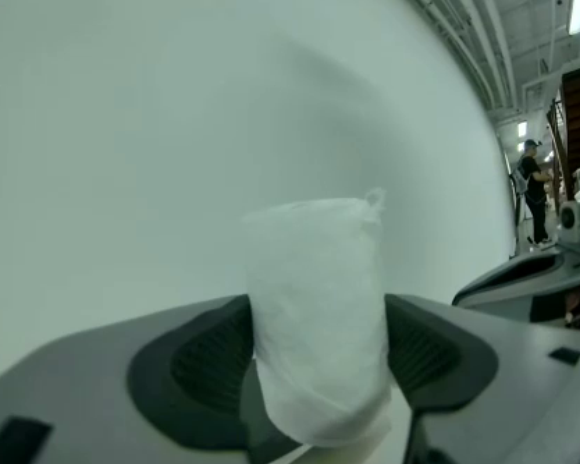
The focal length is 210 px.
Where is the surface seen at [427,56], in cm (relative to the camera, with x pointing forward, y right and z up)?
(61.4, 60.8, 77.2)

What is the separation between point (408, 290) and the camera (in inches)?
12.66

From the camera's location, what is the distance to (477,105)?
56.41 inches

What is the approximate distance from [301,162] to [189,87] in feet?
0.459

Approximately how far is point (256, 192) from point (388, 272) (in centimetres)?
22.7

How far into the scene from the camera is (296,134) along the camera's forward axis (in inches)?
8.91

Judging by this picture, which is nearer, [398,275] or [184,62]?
[184,62]

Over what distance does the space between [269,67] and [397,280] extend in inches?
13.98

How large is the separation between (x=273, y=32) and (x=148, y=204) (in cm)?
27.3

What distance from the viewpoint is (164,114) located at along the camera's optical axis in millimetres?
155

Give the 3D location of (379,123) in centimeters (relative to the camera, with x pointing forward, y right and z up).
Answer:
(31.9, 15.7, 19.2)

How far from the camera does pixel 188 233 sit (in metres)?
0.166

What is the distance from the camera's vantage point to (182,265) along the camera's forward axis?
0.534 feet

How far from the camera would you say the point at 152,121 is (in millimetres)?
150

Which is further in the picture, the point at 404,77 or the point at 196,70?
the point at 404,77

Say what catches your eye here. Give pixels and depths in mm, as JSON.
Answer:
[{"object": "roll", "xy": [317, 316], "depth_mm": 79}]

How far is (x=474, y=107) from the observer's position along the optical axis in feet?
4.048

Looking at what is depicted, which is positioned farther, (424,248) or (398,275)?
(424,248)
